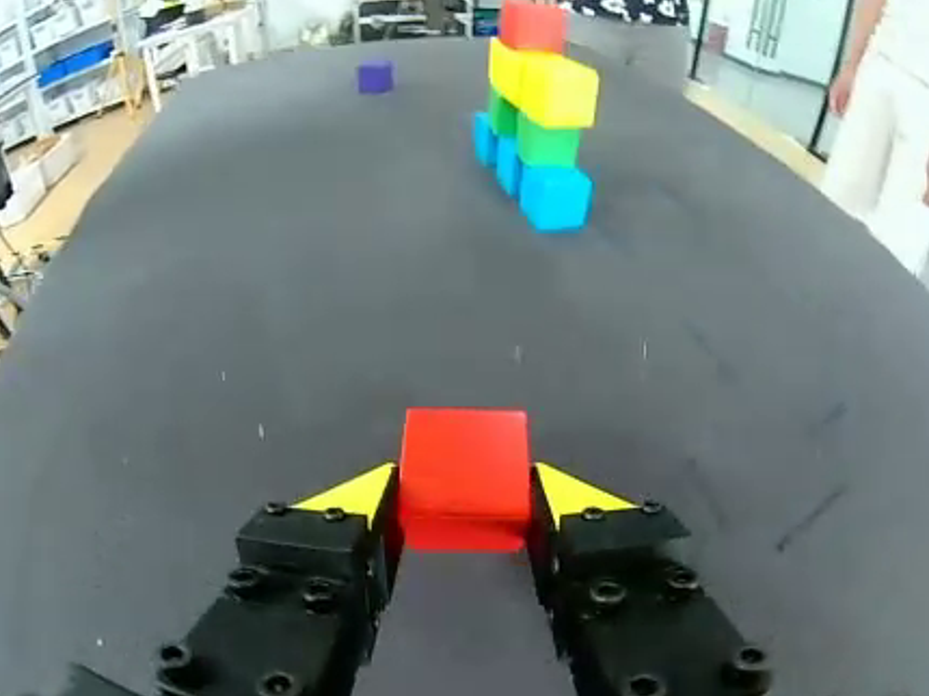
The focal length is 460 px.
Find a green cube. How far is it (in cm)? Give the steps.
Location: (549, 148)
Endpoints: (519, 138), (576, 152)
Apparent size = sqrt((576 - 519)**2 + (152 - 138)**2) = 59 px
Physical size ~ 3.3 cm
Depth = focal length * physical size / apparent size = 460 * 3.3 / 59 = 25.7 cm
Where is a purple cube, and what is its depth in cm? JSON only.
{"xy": [372, 76], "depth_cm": 43.1}
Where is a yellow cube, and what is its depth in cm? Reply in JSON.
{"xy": [560, 91], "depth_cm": 21.3}
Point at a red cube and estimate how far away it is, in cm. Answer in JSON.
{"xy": [463, 459], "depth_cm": 10.0}
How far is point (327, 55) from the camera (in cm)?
59.3
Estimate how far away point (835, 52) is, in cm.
248.4
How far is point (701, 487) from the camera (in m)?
0.145
